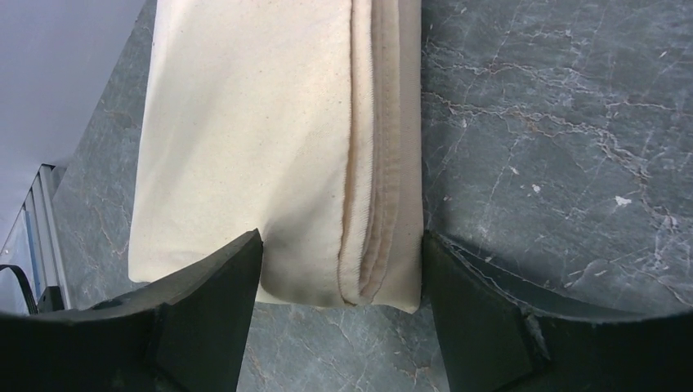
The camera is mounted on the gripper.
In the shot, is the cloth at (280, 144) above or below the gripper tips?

Above

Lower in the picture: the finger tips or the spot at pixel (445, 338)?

The spot at pixel (445, 338)

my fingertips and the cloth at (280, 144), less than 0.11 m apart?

Yes

